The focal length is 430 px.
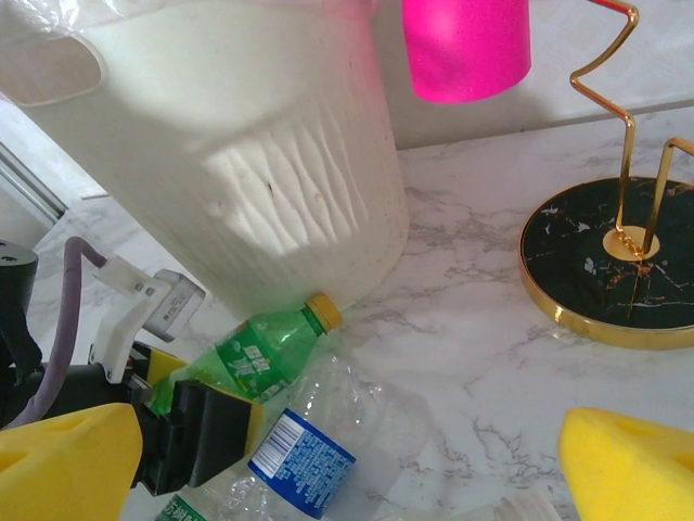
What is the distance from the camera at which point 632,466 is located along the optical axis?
0.235ft

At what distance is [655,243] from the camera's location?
0.993ft

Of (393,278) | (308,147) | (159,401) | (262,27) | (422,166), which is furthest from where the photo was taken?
(422,166)

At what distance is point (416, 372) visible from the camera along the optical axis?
0.321 metres

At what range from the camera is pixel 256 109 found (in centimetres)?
23.6

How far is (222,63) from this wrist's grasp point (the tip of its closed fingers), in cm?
19.3

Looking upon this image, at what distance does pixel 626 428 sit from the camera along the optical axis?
79mm

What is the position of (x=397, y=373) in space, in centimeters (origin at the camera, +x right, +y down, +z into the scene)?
(3.9, 8.4, 32.6)

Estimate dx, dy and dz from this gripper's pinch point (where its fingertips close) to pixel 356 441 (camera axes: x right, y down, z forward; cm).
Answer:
(0.6, 8.9, 20.9)

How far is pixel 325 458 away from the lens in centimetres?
25.3

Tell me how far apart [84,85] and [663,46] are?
47.6 cm

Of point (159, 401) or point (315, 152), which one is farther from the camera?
point (159, 401)

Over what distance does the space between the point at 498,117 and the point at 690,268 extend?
0.264 meters

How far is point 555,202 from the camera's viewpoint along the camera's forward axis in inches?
14.16

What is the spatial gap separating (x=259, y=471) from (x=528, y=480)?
0.159 meters

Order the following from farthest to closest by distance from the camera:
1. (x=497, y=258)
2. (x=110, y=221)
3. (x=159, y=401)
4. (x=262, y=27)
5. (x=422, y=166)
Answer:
(x=110, y=221) → (x=422, y=166) → (x=497, y=258) → (x=159, y=401) → (x=262, y=27)

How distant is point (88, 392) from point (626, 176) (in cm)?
36.6

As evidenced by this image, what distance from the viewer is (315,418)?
1.028ft

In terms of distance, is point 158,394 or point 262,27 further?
point 158,394

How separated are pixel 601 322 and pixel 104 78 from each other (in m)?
0.322

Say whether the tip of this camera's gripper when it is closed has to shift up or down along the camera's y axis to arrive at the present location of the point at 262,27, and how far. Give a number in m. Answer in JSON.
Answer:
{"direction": "up", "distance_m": 0.154}

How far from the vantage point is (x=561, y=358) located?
0.292 metres

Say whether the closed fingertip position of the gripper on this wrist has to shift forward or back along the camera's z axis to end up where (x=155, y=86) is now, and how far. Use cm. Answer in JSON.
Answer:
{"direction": "forward", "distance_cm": 11.9}

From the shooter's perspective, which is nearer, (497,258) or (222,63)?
(222,63)

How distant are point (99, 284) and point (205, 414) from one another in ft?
1.272

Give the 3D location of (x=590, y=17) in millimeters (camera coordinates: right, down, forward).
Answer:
(224, -226, 388)

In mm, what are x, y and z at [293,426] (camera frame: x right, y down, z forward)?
(-33, 99, 260)
